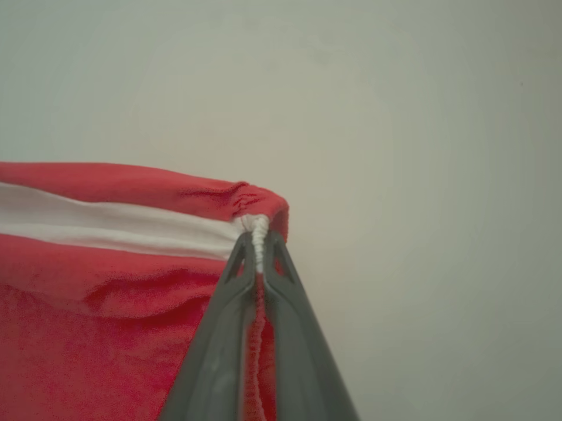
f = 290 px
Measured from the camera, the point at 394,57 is 22 centimetres away.
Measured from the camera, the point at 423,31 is 22 centimetres away.
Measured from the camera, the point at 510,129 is 20 centimetres away.
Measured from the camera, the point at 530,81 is 21 centimetres away.
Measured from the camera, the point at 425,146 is 21 centimetres away.
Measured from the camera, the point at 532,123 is 20 centimetres away.
